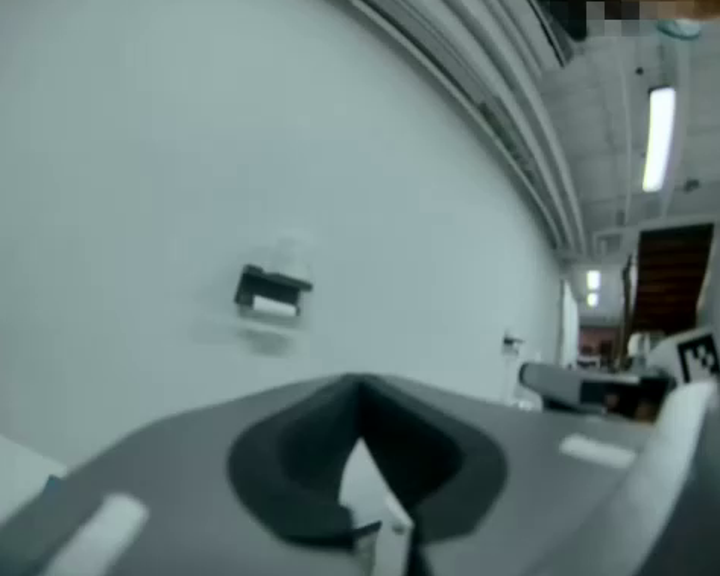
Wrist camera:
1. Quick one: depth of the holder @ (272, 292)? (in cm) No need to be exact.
I'd estimate 59 centimetres.
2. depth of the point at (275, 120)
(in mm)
Roughly 565 millimetres from the viewpoint.
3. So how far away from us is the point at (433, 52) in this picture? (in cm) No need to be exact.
About 89 centimetres from the camera.
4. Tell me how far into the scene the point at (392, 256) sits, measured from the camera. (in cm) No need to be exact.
Its depth is about 85 centimetres.
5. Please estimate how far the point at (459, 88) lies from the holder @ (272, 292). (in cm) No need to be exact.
I get 161 centimetres.
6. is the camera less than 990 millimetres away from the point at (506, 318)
No
